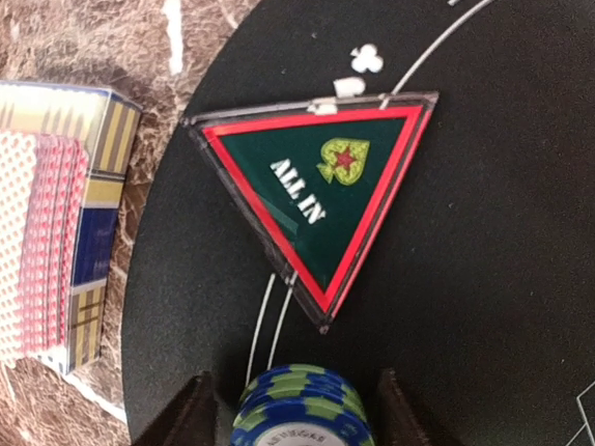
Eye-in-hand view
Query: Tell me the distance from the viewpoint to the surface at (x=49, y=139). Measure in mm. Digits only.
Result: 74
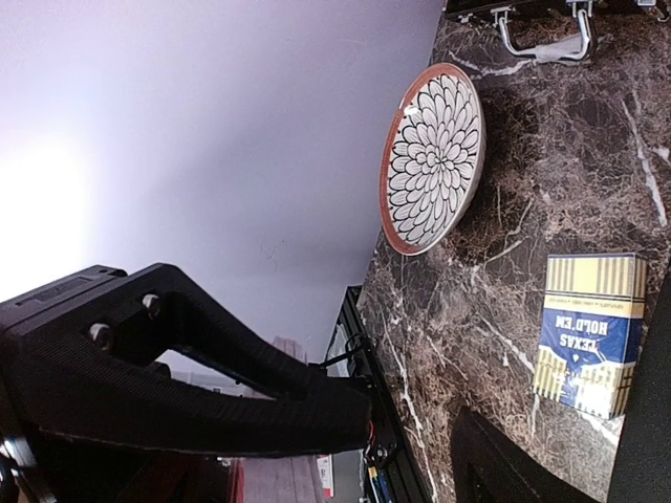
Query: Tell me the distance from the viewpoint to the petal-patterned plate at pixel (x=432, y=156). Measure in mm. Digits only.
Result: 382
